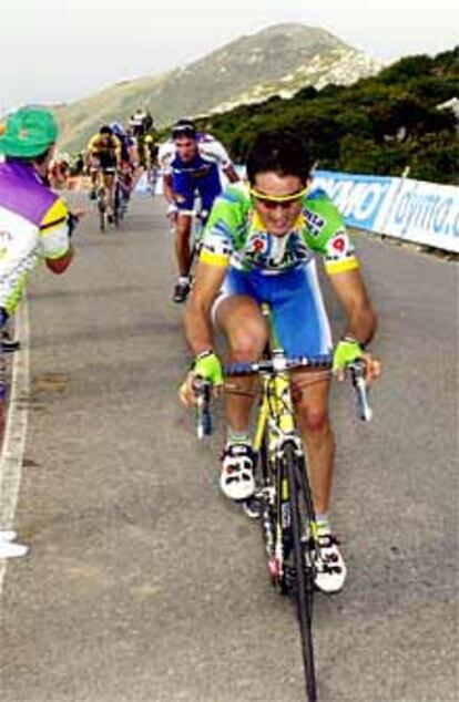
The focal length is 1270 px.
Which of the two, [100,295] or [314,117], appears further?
[314,117]

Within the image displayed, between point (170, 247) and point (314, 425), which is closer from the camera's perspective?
point (314, 425)

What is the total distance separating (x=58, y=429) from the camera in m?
8.58

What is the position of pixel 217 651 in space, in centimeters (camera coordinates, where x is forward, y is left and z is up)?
(497, 5, -118)

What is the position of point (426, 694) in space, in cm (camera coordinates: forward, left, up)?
(459, -71, -124)

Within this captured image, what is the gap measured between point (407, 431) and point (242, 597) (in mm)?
3271

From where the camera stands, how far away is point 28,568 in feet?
19.3

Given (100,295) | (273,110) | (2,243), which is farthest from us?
(273,110)

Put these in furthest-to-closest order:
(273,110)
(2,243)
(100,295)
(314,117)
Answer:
(273,110), (314,117), (100,295), (2,243)

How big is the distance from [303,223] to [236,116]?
67.0 metres

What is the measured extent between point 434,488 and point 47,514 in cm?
217

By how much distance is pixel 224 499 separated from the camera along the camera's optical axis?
6961 mm

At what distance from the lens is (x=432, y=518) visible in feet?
21.7

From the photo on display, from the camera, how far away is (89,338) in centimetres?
1216

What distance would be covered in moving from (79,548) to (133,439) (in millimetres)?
2215

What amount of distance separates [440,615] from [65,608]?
1.59 m

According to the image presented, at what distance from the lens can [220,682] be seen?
4695mm

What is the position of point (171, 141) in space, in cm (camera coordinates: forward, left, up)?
(1299, 60, 215)

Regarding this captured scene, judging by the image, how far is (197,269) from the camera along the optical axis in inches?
206

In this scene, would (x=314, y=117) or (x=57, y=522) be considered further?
(x=314, y=117)

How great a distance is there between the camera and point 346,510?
673 cm

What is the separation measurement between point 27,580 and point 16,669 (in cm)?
92

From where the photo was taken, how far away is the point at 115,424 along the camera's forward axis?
8.73 m
